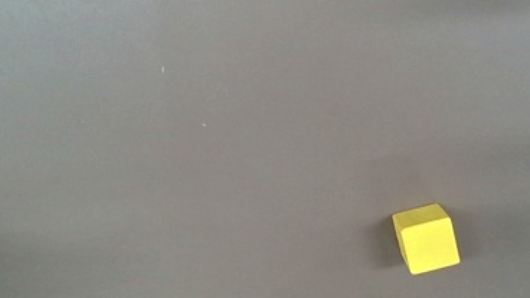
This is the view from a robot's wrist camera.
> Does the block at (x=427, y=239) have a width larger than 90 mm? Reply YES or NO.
NO
